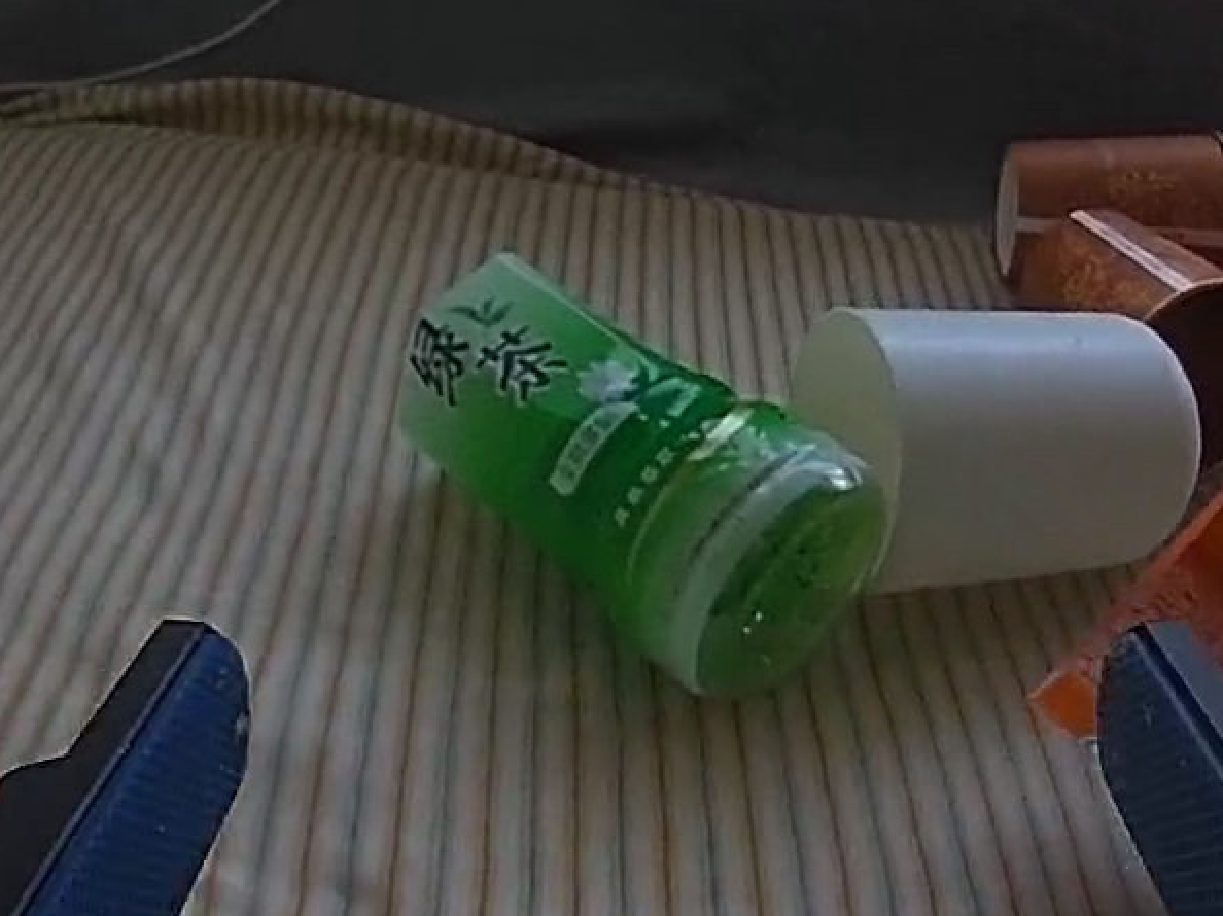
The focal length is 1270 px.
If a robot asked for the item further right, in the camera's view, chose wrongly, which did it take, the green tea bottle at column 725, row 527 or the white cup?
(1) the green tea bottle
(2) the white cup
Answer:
1
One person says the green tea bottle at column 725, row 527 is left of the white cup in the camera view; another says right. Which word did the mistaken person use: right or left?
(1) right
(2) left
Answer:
1
